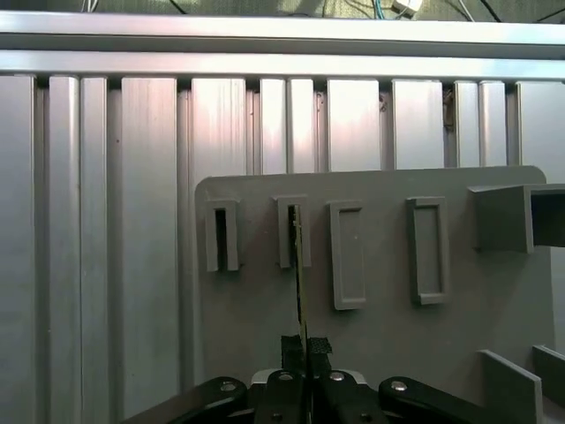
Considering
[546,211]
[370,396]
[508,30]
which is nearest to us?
[370,396]

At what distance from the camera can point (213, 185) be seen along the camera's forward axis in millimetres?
194

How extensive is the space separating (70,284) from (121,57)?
132 millimetres

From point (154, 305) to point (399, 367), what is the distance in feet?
0.471

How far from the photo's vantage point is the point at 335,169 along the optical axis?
0.205m

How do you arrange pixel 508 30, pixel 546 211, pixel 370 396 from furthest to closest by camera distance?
pixel 508 30, pixel 546 211, pixel 370 396

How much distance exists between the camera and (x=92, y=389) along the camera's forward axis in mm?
194

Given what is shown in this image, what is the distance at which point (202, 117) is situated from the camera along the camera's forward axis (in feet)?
0.660

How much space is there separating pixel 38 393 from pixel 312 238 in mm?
175

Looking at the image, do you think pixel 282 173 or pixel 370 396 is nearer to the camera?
pixel 370 396

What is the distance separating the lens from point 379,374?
0.197 meters

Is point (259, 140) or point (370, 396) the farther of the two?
point (259, 140)

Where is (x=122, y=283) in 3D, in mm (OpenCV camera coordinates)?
(-90, 37, 197)

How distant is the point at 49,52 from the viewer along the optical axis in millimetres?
195

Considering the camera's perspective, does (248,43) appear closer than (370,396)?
No

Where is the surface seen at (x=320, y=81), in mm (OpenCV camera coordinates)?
(23, -81, 208)

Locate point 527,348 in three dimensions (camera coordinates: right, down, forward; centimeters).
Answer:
(14.4, 7.7, 20.2)

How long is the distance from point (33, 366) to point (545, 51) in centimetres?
35.6

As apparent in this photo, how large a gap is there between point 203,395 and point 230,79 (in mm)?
168

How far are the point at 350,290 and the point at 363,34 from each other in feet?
0.491

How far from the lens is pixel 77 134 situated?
19.8cm

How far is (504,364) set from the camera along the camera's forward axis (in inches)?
7.17

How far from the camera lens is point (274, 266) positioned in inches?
7.64
